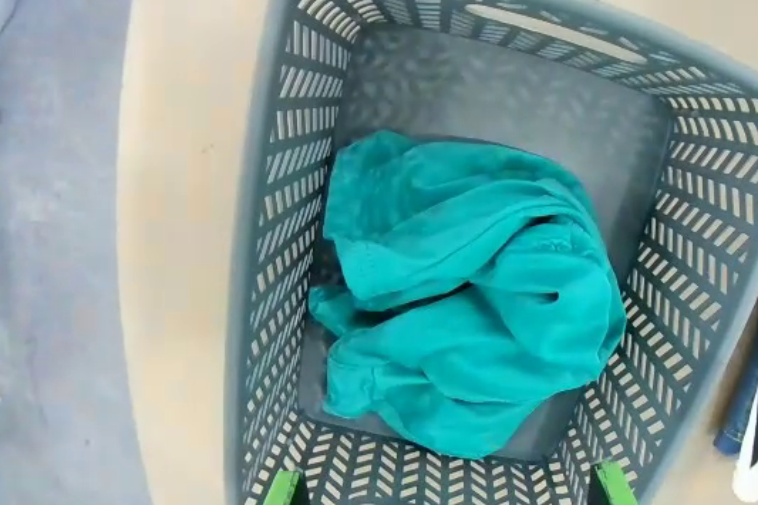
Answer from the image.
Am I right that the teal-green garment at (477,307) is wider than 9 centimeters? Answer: yes
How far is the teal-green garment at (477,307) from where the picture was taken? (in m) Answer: 0.275 meters from the camera.
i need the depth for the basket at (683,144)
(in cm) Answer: It's about 26.9 centimeters away.
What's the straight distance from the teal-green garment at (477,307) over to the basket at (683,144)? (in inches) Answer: Around 6.2 inches, point to point.
